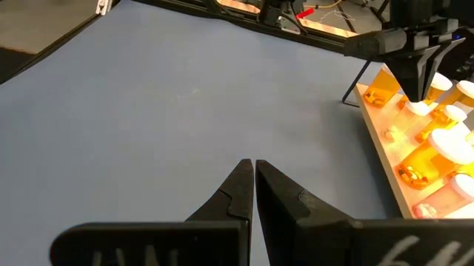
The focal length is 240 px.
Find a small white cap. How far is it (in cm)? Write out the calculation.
Location: (461, 182)
Edges: (462, 174), (462, 196)
Apparent size = 196 − 174 = 22 px
Real size ≈ 2.0 cm
Depth = focal length × real size ÷ apparent size = 240 × 2.0 ÷ 22 = 21.8 cm
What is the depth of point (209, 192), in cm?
27.9
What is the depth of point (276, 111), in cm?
40.6
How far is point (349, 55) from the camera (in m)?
0.28
